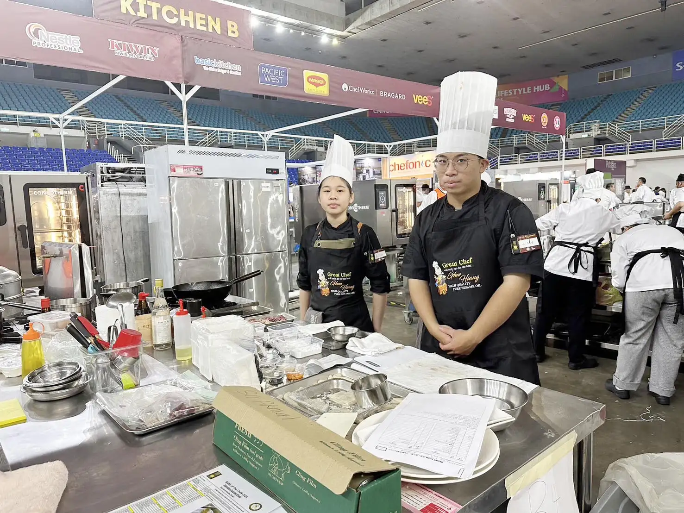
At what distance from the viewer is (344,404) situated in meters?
1.38

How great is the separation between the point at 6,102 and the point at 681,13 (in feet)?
65.9

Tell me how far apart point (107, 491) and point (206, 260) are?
3.94 meters

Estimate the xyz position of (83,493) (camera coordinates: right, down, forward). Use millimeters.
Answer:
(-564, 517, 1009)

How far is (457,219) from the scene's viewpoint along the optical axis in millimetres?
2113

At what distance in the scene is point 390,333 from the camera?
19.0 feet

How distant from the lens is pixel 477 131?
7.17 ft

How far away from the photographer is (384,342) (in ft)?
6.38

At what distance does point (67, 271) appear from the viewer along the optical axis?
289 cm

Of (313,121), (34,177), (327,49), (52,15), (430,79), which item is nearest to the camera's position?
(52,15)

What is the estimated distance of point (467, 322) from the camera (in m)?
2.10

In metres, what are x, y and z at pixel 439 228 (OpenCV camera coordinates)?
(0.46, -0.13, 2.16)

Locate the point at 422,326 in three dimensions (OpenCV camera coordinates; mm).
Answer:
(412, 361, 2379)

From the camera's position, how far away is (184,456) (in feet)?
3.76

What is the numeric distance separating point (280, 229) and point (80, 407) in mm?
4074

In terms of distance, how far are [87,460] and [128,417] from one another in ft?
0.62

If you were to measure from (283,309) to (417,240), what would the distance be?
12.0 ft

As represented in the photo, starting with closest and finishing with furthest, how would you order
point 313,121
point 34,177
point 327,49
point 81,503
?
point 81,503
point 34,177
point 313,121
point 327,49

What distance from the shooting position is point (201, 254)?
4781mm

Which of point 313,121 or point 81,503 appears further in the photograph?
point 313,121

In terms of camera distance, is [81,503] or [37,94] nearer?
[81,503]

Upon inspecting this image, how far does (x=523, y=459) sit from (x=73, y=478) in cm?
105

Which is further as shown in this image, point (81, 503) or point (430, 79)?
point (430, 79)
